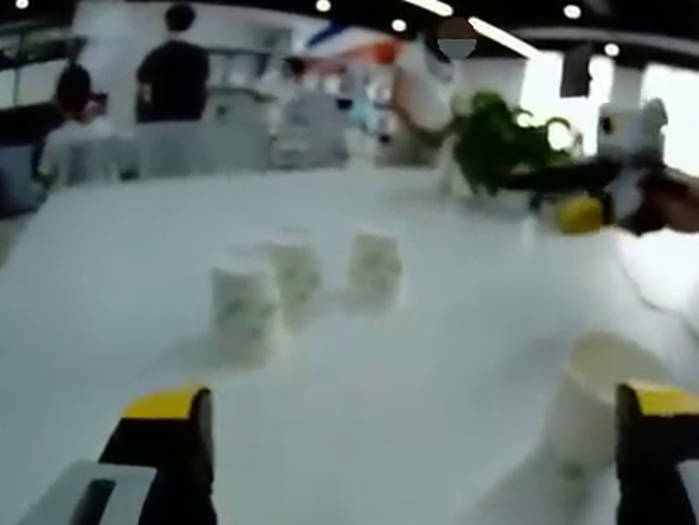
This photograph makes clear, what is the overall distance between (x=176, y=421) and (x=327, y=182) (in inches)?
39.60

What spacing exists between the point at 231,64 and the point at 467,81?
4.239m

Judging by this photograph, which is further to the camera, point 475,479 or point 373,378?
point 373,378

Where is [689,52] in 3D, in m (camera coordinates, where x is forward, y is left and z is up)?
(2.526, -4.317, 2.716)

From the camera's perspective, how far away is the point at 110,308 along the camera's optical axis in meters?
0.349

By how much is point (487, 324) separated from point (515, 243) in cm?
33.6

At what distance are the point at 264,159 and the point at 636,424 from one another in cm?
120.9

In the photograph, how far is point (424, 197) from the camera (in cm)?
97.3

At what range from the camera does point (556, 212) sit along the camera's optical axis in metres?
0.824

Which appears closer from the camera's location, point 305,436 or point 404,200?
point 305,436

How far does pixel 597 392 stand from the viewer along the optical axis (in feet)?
0.468

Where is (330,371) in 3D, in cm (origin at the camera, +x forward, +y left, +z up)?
(30.5, 1.8, -9.4)

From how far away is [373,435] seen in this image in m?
0.240

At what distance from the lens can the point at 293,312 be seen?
0.354m

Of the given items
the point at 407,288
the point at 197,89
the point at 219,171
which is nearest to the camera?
the point at 407,288

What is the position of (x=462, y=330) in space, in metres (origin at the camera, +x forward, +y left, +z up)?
(0.372, -0.119, -0.074)

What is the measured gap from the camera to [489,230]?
72.9 centimetres

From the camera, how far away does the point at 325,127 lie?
8.379 feet

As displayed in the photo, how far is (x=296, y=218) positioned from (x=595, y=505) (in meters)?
0.654

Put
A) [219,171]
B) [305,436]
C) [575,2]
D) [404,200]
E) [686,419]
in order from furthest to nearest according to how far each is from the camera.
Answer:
[575,2] > [219,171] > [404,200] > [305,436] > [686,419]

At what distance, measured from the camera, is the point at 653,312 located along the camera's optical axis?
39.9 centimetres

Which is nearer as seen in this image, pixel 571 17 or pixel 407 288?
pixel 407 288

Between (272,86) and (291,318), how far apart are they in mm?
4244
